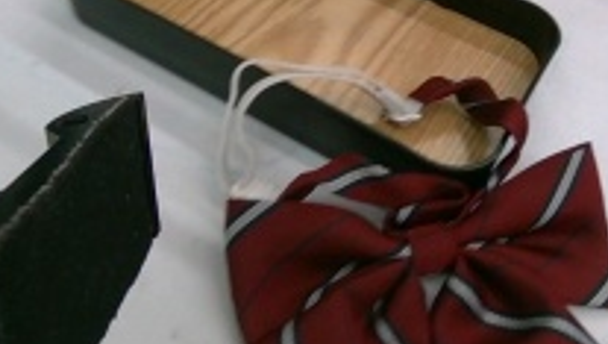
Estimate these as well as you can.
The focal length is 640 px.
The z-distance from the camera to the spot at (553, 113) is 10.3 in.
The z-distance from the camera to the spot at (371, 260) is 8.1 in.
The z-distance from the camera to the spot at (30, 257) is 2.7 in.
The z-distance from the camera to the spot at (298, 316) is 7.8 in.
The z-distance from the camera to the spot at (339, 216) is 8.1 in.
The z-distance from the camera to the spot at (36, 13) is 11.1 in.
